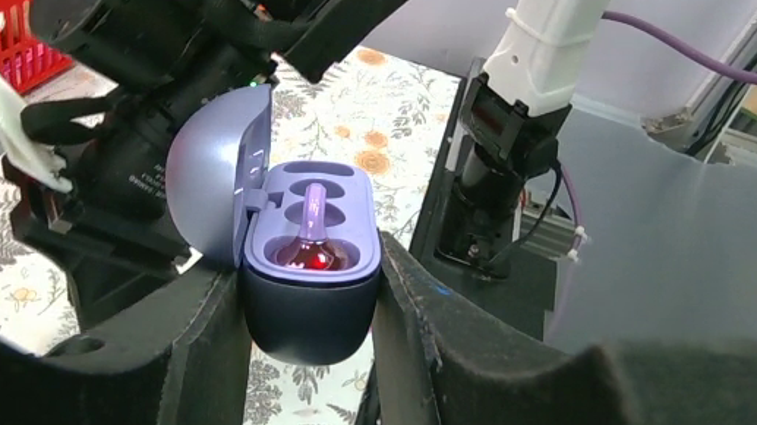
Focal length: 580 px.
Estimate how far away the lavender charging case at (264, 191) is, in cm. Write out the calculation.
Physical size ~ 5.6 cm
Edge pixels: (206, 106), (365, 338)
Apparent size = sqrt((365 - 206)**2 + (338 - 106)**2) = 281 px
Distance = focal length * physical size / apparent size = 580 * 5.6 / 281 = 11.6 cm
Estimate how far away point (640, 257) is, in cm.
58.0
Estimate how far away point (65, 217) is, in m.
0.273
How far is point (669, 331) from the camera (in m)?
0.515
